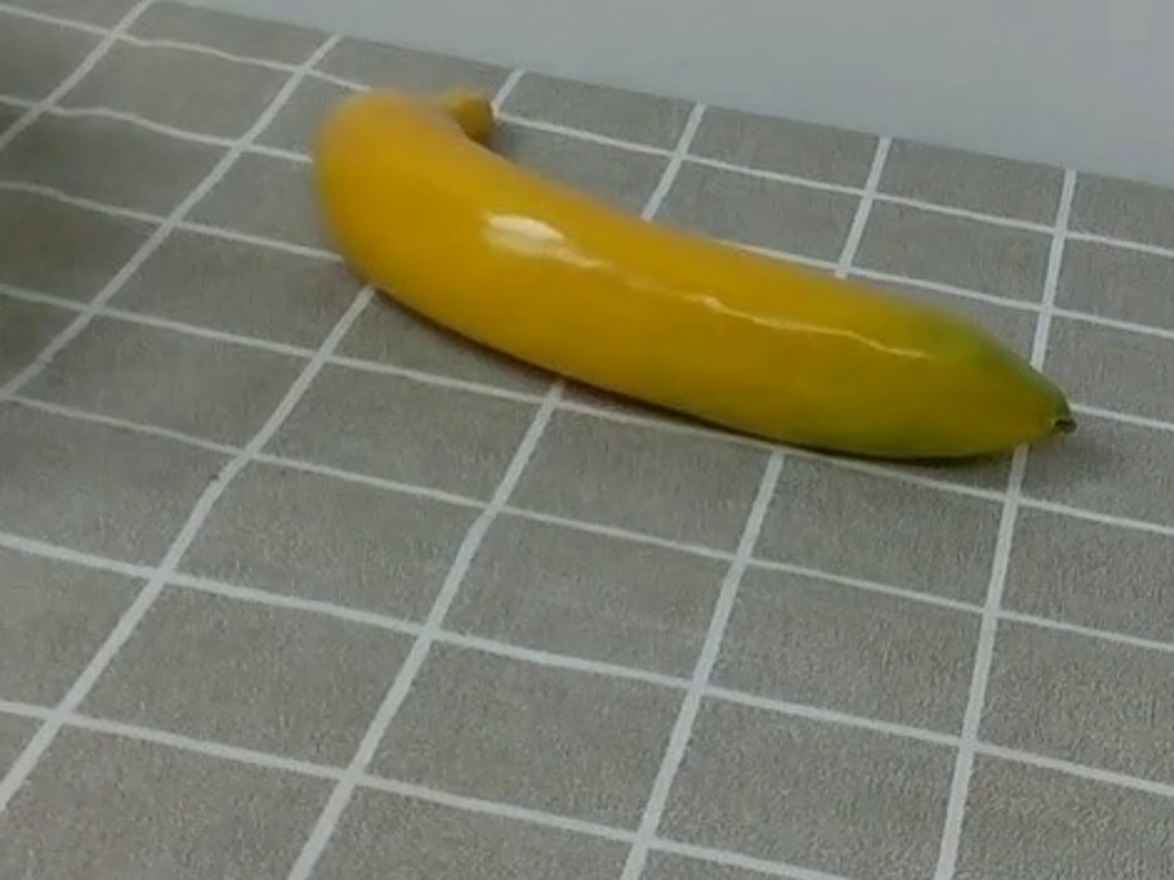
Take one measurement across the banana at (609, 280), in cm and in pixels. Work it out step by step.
True span ≈ 16.7 cm
Edges: (318, 146), (988, 455)
Span in pixels = √((988 - 318)² + (455 - 146)²) = 738 px
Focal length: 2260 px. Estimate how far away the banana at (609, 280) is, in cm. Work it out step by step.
Distance from the camera = focal length · true span / span in pixels = 2260 · 16.7 / 738 = 51.1 cm
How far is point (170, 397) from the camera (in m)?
0.465
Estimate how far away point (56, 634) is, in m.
0.399
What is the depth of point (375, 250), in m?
0.492
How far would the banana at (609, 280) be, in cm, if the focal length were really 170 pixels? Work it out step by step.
Distance from the camera = focal length · true span / span in pixels = 170 · 16.7 / 738 = 3.8 cm
